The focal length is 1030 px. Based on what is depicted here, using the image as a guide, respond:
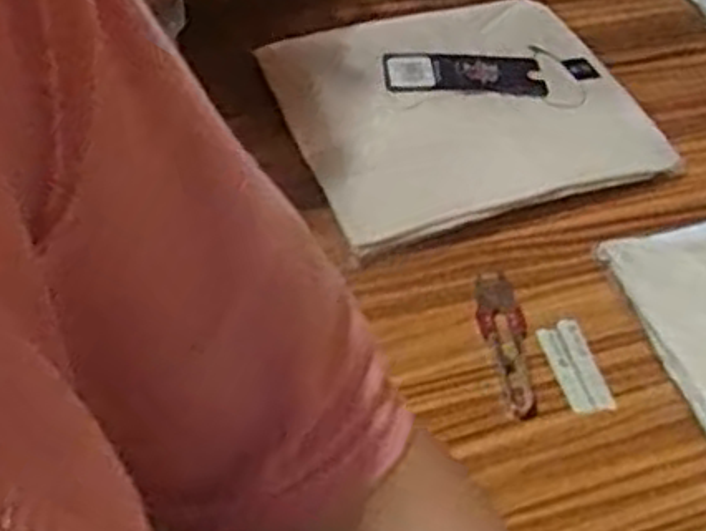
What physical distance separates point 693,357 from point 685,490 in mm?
80

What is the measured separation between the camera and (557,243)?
680 mm

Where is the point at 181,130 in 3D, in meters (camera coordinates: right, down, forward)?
(-0.046, -0.037, 0.286)

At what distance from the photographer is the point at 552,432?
1.922 feet

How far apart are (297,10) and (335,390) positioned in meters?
0.531

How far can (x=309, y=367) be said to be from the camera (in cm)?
32.4

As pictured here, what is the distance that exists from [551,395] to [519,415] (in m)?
0.023

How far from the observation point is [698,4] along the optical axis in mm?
866

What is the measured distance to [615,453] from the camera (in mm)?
578

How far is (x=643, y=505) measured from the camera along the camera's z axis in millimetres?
558

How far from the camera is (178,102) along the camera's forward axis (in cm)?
28.3

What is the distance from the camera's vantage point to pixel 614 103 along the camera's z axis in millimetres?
762

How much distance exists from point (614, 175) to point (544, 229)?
2.74 inches

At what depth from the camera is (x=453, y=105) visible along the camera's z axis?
734mm

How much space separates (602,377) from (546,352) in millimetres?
36

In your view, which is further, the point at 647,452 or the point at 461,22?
the point at 461,22

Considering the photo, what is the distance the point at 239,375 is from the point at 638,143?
0.489m

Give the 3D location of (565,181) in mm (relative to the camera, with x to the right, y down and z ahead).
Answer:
(146, -57, 693)

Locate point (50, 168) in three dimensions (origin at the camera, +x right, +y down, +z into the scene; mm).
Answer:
(-67, -22, 236)
